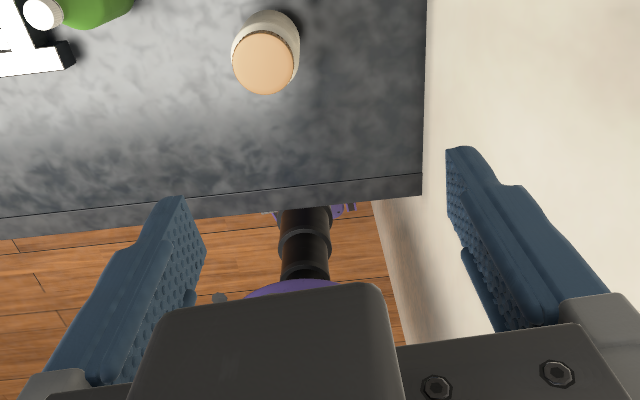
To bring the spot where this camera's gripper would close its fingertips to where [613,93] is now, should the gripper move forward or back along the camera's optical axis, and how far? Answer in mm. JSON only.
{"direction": "forward", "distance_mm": 88}

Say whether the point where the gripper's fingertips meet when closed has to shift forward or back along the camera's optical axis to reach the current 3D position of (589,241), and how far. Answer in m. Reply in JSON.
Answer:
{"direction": "forward", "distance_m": 0.127}

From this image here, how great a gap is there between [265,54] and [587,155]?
37.4 centimetres

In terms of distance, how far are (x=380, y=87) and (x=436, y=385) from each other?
66.4cm

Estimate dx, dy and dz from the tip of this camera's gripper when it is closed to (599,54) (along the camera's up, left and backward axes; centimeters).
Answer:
(8.9, -17.0, -9.7)

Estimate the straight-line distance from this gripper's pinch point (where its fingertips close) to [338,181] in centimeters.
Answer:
62.3

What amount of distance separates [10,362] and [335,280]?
6.386ft

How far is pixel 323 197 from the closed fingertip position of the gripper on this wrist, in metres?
0.636

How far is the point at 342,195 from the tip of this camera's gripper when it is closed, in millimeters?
637

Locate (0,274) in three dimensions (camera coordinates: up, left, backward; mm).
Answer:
(-366, 1569, -2068)

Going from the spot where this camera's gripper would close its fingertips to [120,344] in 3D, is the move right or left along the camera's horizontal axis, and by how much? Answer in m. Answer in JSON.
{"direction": "left", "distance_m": 0.046}

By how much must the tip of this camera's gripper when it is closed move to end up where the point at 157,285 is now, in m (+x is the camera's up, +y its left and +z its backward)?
(-0.023, 0.045, 0.039)

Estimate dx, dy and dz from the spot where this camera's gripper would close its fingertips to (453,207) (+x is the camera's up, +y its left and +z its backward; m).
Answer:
(-0.001, -0.047, 0.013)

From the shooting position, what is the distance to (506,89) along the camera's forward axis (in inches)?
15.27

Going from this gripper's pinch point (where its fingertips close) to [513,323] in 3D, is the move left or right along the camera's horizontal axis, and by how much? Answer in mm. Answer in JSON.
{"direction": "right", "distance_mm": 48}

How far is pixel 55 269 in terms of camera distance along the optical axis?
2.062 m

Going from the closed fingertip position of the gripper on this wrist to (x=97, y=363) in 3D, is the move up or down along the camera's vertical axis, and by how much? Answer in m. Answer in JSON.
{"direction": "down", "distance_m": 0.035}

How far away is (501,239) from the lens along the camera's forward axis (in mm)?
104

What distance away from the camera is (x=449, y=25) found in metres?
0.531

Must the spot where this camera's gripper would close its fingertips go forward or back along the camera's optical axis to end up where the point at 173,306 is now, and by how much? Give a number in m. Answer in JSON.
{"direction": "back", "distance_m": 0.026}
